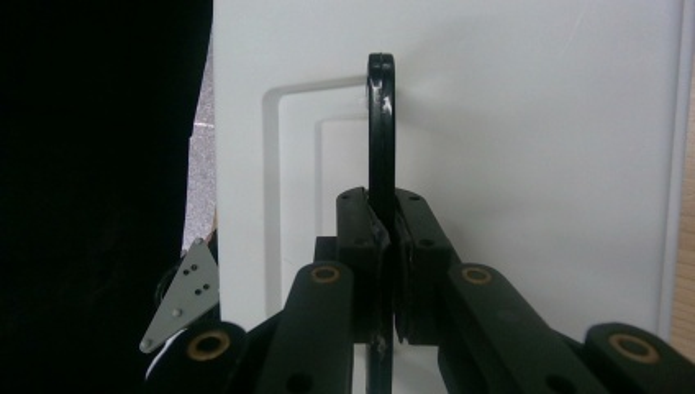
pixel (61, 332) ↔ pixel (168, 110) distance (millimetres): 666
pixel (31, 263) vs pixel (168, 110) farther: pixel (168, 110)
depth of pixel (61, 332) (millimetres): 917
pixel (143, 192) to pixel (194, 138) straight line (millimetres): 271
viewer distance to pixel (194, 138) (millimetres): 1243
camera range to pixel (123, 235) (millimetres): 1028
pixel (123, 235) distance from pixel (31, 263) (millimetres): 215
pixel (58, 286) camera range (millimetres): 900
